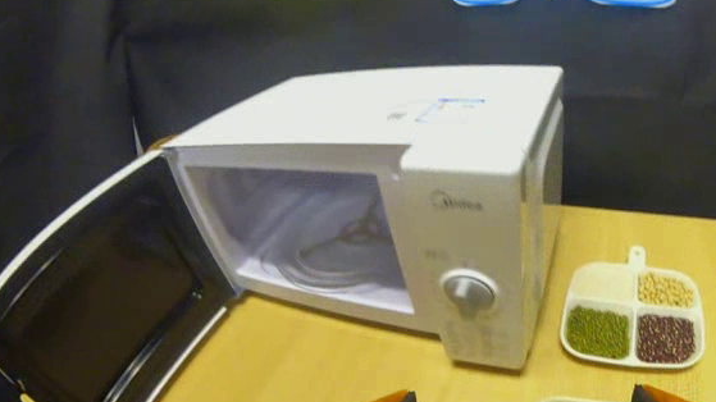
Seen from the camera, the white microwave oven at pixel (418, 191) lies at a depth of 0.262m.
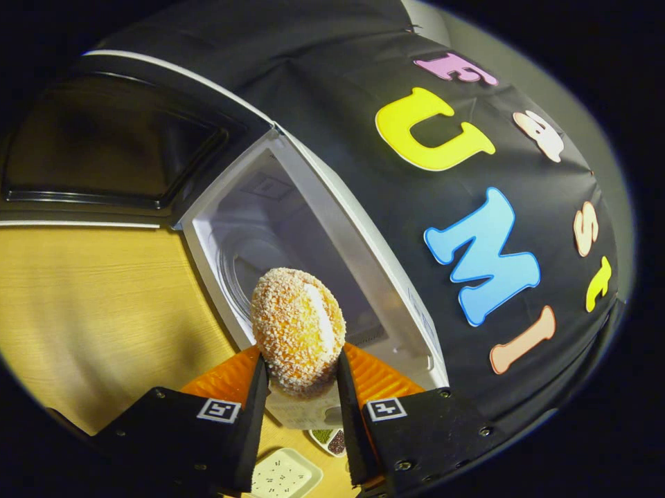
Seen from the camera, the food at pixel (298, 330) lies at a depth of 0.111m.
